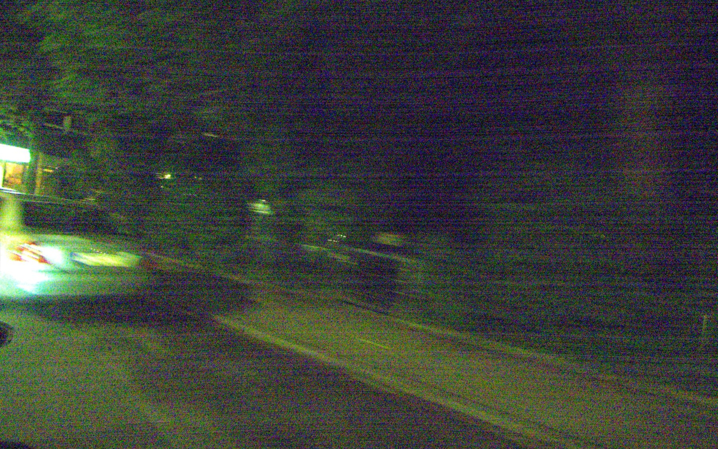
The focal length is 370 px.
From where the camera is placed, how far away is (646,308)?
15.1 ft

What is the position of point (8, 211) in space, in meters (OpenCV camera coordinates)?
(-4.52, -0.28, 4.74)

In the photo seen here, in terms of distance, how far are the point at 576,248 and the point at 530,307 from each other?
1.00 meters

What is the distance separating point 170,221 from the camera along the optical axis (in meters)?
9.96

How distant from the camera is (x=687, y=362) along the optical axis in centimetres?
439

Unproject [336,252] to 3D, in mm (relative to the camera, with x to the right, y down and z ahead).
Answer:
(-471, 330, 7155)

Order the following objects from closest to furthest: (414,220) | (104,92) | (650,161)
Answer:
(650,161) → (104,92) → (414,220)

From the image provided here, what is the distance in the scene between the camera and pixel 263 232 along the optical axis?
8.38 meters

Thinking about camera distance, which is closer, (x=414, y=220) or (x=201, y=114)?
(x=201, y=114)

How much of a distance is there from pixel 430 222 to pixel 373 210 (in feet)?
16.9

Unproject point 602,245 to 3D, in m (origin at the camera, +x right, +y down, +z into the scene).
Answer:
(3.20, 0.14, 4.89)

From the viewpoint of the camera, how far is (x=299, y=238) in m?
8.22

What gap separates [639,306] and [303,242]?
19.5ft

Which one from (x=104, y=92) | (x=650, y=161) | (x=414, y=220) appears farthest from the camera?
(x=414, y=220)

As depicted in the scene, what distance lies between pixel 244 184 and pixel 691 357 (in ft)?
27.7

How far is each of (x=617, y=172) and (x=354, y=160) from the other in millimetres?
4946

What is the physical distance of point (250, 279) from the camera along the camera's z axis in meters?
8.17

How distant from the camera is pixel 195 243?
9.19 m

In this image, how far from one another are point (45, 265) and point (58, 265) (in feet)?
0.37

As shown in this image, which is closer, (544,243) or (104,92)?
(544,243)

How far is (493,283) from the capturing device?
19.3ft

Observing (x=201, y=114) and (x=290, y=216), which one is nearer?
(x=201, y=114)

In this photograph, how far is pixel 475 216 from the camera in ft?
40.2
